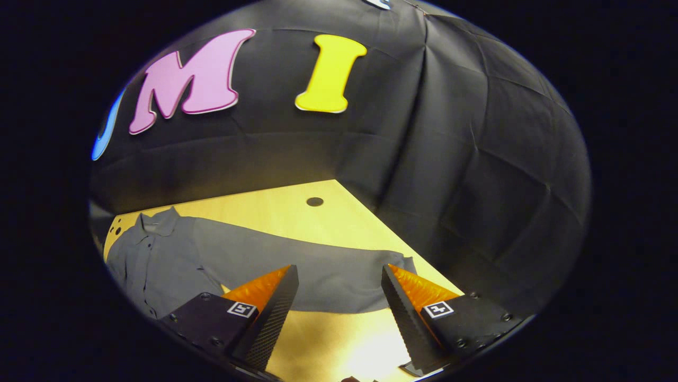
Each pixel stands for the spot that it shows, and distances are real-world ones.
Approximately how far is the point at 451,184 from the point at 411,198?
0.616 ft

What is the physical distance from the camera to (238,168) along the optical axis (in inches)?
17.90

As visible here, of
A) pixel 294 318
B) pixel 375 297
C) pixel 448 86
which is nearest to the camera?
pixel 294 318

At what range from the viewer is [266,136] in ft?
1.399

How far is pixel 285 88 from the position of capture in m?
0.347

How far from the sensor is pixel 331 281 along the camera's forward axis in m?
0.272

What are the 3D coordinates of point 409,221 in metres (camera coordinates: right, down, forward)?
(0.307, 0.130, 0.696)

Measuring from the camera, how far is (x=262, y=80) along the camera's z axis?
0.302 m

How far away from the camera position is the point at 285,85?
0.340m

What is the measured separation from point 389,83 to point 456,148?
0.373 metres

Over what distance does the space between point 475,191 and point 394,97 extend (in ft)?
1.667

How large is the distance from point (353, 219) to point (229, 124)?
0.449 meters

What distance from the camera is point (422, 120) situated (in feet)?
1.877

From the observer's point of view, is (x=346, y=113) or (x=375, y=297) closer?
(x=375, y=297)

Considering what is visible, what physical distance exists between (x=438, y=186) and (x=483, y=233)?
0.278 m

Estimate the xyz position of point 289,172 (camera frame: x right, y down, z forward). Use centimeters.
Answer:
(-17.5, -8.9, 56.7)

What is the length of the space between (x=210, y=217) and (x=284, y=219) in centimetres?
24.2

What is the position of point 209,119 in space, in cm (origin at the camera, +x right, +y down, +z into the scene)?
(-33.3, -21.9, 29.5)

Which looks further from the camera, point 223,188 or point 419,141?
point 419,141

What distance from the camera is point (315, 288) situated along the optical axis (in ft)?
0.828

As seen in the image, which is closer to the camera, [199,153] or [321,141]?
[199,153]

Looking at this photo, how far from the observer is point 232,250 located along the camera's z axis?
30.4cm

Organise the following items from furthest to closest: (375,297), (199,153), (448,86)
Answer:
(448,86)
(199,153)
(375,297)
